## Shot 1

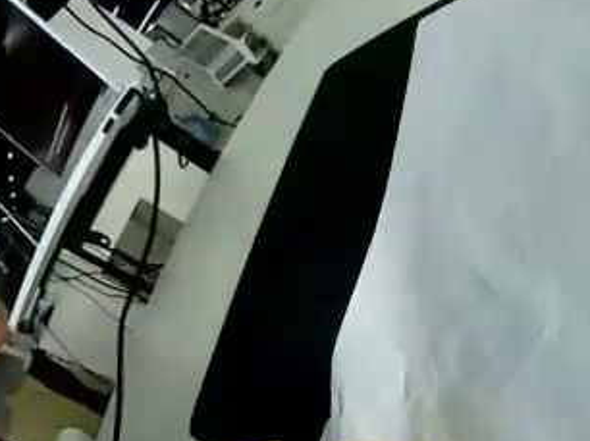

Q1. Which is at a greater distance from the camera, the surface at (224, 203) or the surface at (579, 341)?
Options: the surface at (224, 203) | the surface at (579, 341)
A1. the surface at (224, 203)

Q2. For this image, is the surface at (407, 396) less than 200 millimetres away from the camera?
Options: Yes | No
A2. Yes

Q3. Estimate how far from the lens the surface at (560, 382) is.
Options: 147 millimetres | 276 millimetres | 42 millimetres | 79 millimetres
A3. 79 millimetres

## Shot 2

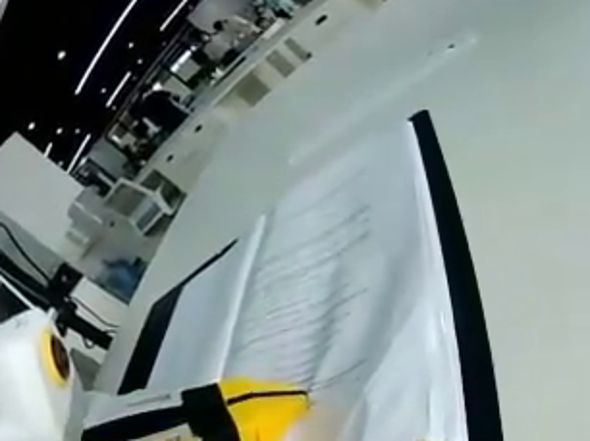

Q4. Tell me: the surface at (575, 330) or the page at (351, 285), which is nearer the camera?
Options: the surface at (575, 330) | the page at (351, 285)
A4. the surface at (575, 330)

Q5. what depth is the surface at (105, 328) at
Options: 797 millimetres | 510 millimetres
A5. 797 millimetres

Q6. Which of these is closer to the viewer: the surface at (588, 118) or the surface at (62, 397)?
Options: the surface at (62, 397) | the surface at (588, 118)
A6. the surface at (62, 397)

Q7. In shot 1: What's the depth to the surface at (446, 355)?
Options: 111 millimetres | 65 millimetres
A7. 111 millimetres

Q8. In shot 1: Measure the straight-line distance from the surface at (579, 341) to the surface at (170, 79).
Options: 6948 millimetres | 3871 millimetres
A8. 3871 millimetres

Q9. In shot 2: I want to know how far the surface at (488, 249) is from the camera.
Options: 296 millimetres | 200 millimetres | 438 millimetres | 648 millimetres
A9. 200 millimetres

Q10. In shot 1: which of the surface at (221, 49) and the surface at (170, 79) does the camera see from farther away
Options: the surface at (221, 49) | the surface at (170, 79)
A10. the surface at (170, 79)

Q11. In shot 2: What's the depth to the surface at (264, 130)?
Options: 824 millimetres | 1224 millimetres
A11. 824 millimetres

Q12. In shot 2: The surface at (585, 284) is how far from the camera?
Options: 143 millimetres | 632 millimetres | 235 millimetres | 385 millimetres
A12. 143 millimetres

